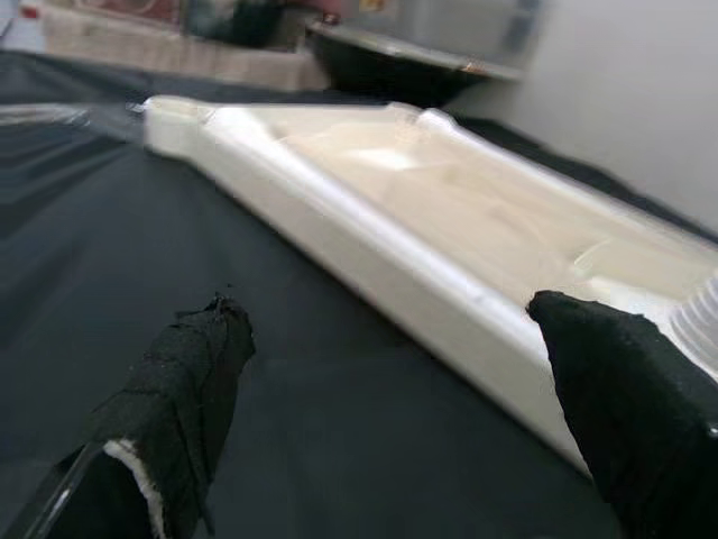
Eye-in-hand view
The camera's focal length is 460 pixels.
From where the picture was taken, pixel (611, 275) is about 0.377m away.
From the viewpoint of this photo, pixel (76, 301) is 0.221m away.
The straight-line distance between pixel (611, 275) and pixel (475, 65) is 0.568m.
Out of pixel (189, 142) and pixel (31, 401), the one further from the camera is pixel (189, 142).
